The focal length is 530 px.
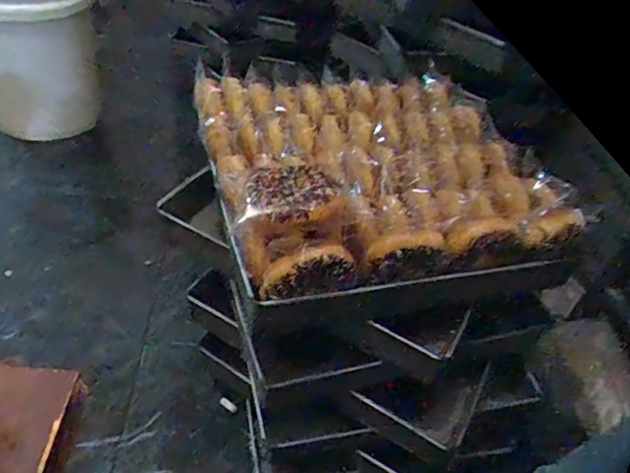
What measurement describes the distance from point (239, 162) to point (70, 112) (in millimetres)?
877

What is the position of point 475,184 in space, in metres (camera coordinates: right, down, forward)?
(0.195, -0.063, 0.644)

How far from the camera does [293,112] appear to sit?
693 mm

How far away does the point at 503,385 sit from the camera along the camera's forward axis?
0.748 metres

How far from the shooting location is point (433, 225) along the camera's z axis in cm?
55.7

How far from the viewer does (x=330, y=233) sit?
0.501 metres

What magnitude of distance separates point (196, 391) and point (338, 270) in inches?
19.50

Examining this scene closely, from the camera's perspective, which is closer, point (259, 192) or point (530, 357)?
point (259, 192)

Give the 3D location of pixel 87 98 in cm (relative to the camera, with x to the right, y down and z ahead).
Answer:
(-53.6, -32.4, 125.1)

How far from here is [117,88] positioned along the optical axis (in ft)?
3.886

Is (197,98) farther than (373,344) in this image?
Yes

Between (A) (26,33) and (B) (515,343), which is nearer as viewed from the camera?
(B) (515,343)

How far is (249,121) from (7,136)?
95.0 centimetres

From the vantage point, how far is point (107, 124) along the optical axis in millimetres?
1243

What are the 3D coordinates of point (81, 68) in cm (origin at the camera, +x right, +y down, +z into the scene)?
(-55.4, -39.8, 125.7)

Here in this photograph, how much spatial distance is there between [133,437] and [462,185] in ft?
2.109

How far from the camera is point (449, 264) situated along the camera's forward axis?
0.558m

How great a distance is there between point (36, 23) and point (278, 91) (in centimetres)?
78.7

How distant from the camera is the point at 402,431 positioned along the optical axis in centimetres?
71.5

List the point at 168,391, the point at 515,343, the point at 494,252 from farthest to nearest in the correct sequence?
the point at 168,391, the point at 515,343, the point at 494,252

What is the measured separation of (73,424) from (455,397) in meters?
0.584

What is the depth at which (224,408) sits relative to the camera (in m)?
0.889

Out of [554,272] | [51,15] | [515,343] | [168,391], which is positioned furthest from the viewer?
[51,15]
